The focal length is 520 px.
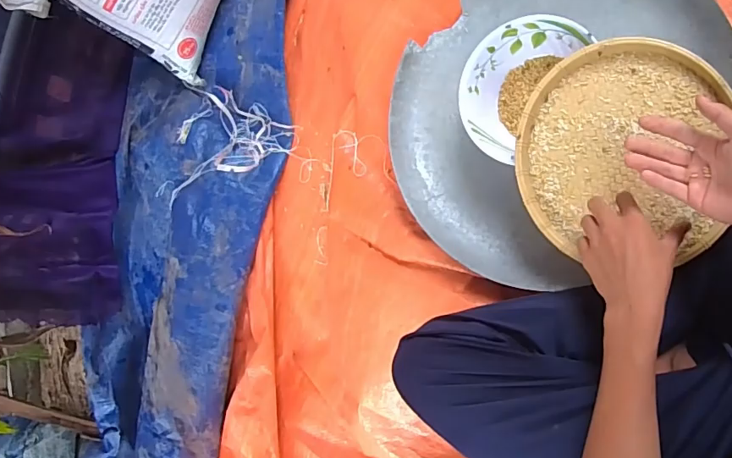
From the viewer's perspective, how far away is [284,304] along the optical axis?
3.107 feet

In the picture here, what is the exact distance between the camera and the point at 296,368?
0.938 metres

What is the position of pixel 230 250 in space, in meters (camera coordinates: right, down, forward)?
(-0.249, 0.042, 0.930)

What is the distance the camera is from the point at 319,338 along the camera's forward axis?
907mm

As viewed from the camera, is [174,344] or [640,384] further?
[174,344]

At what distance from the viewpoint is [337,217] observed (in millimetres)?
838

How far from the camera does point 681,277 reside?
505 mm

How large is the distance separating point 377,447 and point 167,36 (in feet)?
2.880

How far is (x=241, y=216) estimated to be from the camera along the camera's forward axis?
0.945 m

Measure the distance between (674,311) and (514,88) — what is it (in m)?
0.367

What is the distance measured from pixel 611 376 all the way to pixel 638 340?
4.3 centimetres

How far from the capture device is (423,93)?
2.473 ft

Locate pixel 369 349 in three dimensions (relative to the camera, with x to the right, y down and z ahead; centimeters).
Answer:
(0.0, 18.1, 77.7)

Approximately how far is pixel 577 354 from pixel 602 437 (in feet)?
0.388

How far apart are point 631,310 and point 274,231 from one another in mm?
692

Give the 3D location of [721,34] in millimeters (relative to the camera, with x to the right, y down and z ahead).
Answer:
(420, -236, 489)

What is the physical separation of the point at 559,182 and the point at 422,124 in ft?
0.825

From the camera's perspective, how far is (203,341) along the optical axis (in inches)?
35.83

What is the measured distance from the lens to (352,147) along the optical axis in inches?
32.98
